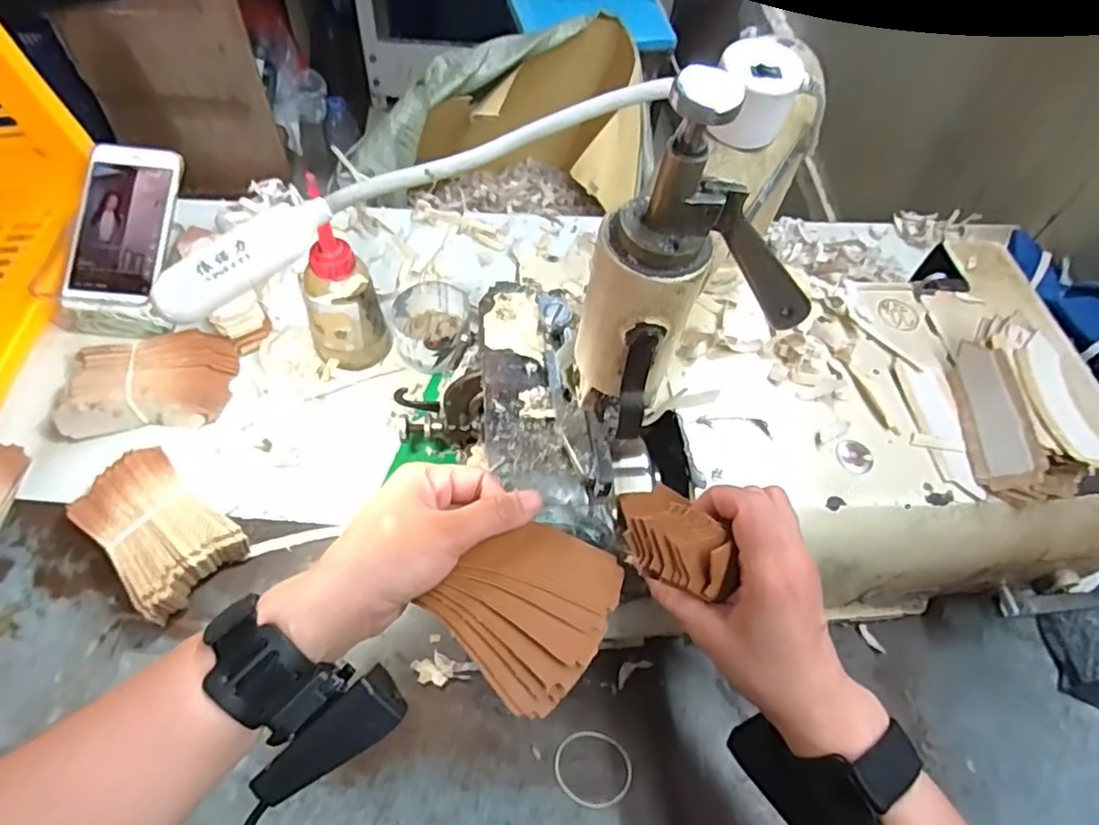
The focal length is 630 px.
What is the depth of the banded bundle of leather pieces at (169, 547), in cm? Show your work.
Edges: (110, 464), (205, 579)
Real span across the view ≈ 10.9 cm
Span in the image = √((205 - 110)² + (579 - 464)²) = 149 px
Depth = focal length · real span / span in the image = 630 · 10.9 / 149 = 46.1 cm
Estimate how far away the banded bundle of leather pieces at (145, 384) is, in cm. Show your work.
Edges: (56, 394), (237, 374)
Real span across the view ≈ 15.2 cm
Span in the image = √((237 - 56)² + (394 - 374)²) = 182 px
Depth = focal length · real span / span in the image = 630 · 15.2 / 182 = 52.6 cm
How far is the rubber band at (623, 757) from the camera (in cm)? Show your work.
Edges: (553, 770), (633, 770)
Real span across the view ≈ 5.4 cm
Span in the image = 633 - 553 = 80 px
Depth = focal length · real span / span in the image = 630 · 5.4 / 80 = 42.5 cm
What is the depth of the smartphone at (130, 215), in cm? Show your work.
Edges: (140, 147), (107, 303)
Real span across the view ≈ 14.3 cm
Span in the image = √((140 - 107)² + (303 - 147)²) = 159 px
Depth = focal length · real span / span in the image = 630 · 14.3 / 159 = 56.7 cm
